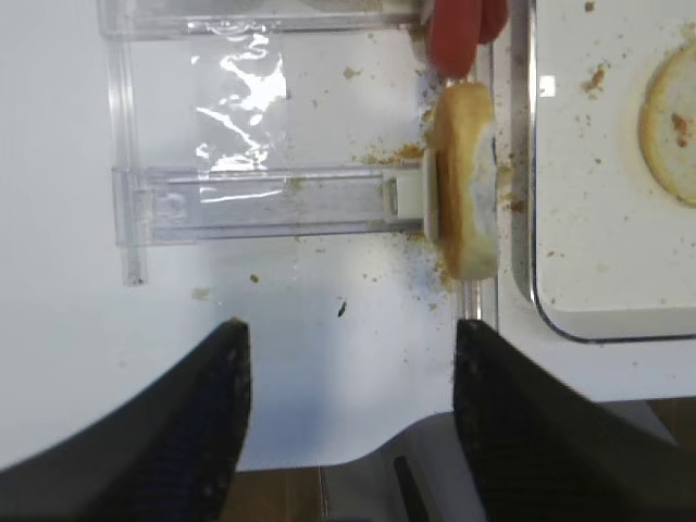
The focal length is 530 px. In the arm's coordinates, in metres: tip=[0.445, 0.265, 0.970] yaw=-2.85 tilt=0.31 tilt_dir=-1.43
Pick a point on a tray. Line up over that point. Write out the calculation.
Tray: at (609, 315)
Going straight down, the gripper lands at: (334, 268)
Error right in the image: about 0.142 m
Error up in the image: about -0.025 m
Image right, in the arm's axes = (cos(yaw), sin(yaw)) = (cos(-2.85), sin(-2.85)) = (-0.958, -0.287)
Image up, in the arm's axes = (-sin(yaw), cos(yaw)) = (0.287, -0.958)
Move = error right * image right + error up * image up = 0.142 * (-0.958, -0.287) + (-0.025) * (0.287, -0.958) = (-0.143, -0.017) m
Target = tip + move = (0.445, 0.265) + (-0.143, -0.017) = (0.302, 0.248) m
Length of the move = sqrt((-0.143)^2 + (-0.017)^2) = 0.144 m
Lined up to begin with (within 0.02 m)? 0.144 >= 0.02, so no
